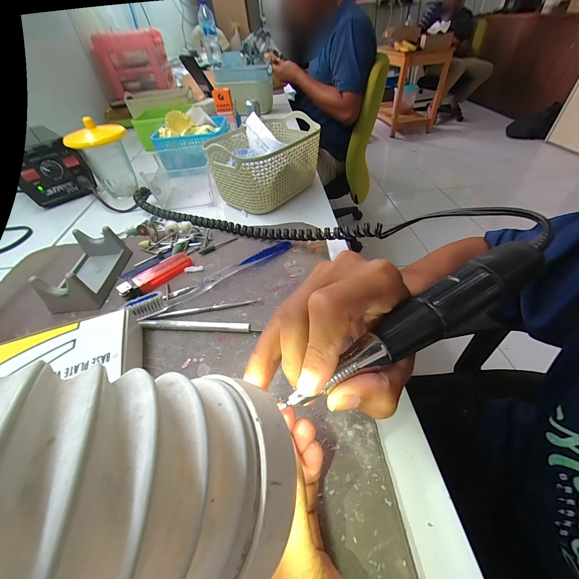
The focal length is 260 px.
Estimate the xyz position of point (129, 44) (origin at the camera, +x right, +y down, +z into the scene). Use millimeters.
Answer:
(-480, -735, 794)

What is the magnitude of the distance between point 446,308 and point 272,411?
10.1cm

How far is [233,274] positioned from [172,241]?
4.45 inches

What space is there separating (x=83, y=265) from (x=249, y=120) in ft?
0.987

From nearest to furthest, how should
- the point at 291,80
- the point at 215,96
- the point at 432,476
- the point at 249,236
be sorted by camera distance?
the point at 432,476
the point at 249,236
the point at 215,96
the point at 291,80

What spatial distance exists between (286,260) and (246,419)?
240 millimetres

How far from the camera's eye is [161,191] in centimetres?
42.7

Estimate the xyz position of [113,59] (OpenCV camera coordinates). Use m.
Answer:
(-0.565, -0.739, 0.852)

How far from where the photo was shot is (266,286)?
0.279 metres

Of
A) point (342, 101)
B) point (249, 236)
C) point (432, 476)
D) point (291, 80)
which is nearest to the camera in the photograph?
point (432, 476)

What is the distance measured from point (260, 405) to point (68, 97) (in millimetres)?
1147

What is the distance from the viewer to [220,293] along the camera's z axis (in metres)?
0.276

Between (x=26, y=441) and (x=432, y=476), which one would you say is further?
(x=432, y=476)

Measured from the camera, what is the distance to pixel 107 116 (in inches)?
30.84

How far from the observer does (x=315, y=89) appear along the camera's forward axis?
1009 mm

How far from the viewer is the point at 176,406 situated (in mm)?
70

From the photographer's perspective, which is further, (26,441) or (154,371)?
(154,371)

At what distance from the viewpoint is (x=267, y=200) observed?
37.0cm

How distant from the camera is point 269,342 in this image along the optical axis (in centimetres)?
14.0

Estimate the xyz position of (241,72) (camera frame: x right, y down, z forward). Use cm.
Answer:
(-13.9, -62.5, 76.0)

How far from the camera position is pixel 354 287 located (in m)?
0.123

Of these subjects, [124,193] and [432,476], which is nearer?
[432,476]
